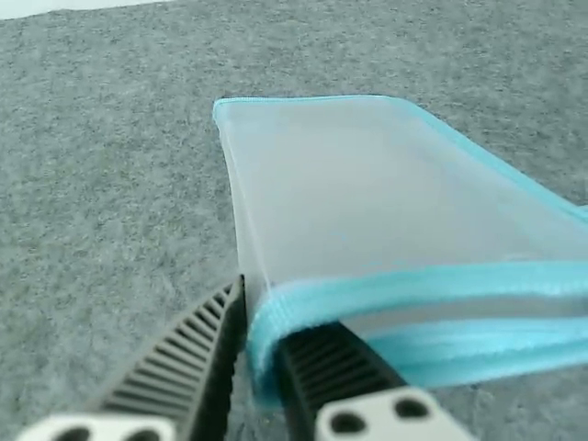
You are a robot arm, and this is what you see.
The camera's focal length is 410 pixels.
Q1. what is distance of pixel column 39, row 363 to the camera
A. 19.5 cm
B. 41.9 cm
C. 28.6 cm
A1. A

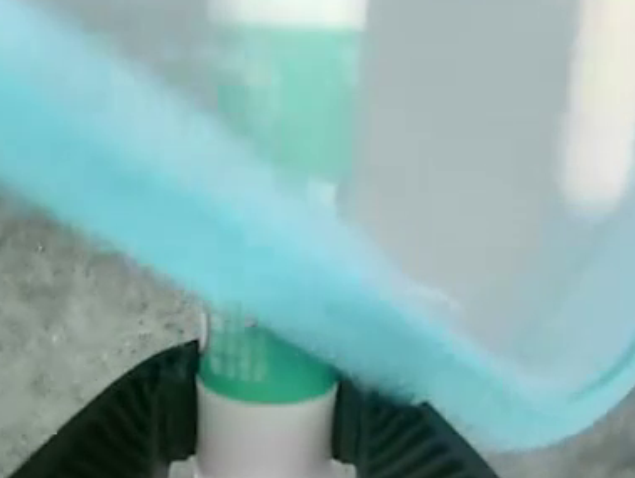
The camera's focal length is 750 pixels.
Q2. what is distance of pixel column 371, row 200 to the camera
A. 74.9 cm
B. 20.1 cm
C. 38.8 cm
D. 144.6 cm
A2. B

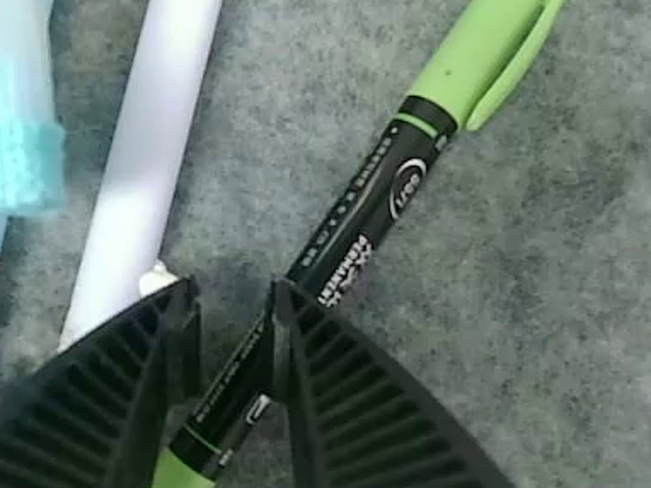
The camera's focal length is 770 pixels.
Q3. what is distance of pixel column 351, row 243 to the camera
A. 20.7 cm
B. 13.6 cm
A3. B

